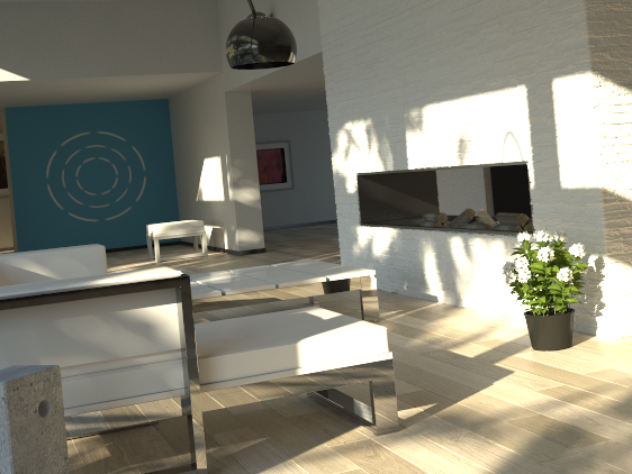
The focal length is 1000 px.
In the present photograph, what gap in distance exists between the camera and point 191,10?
11.8m

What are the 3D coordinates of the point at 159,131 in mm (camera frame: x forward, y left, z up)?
(15132, 2330, 1579)

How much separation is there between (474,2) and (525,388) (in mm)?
2575

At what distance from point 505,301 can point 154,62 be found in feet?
23.3

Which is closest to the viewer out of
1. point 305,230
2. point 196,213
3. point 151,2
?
point 151,2

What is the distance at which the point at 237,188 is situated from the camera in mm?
12012

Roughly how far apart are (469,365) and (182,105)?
34.1 feet

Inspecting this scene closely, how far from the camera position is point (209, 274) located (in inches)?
265

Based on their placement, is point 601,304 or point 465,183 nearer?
point 601,304

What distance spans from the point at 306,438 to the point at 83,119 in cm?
1195

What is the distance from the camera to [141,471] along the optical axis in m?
3.40

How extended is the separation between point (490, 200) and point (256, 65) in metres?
6.30

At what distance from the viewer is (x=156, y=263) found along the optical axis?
12095 millimetres

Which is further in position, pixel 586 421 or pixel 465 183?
pixel 465 183

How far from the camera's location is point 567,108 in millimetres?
4837

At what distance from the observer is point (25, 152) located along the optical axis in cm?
1455

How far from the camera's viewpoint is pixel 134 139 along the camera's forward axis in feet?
49.3

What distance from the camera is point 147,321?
322 cm

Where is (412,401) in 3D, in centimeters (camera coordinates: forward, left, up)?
(392, -38, -64)

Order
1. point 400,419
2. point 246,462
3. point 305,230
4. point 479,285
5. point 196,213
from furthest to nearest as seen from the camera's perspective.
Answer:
point 305,230 → point 196,213 → point 479,285 → point 400,419 → point 246,462

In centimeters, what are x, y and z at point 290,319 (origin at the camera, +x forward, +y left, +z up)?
(388, 9, -31)

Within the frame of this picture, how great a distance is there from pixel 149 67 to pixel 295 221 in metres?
5.84

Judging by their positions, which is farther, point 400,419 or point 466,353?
point 466,353
